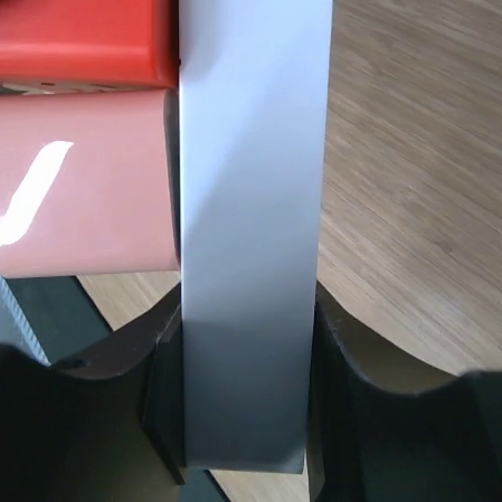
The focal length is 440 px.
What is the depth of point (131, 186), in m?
0.095
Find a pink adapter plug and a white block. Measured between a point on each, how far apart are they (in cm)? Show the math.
Pink adapter plug: pixel (77, 183), depth ≈ 9.5 cm
White block: pixel (251, 189), depth ≈ 9.4 cm
Difference in the image plane ≈ 3.8 cm
Depth difference = 9.5 - 9.4 = 0.1 cm
Total distance = √(difference in the image plane² + depth difference²) = √(3.8² + 0.1²) = 3.8 cm
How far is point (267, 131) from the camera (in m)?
0.091
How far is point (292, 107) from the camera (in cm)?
9.0
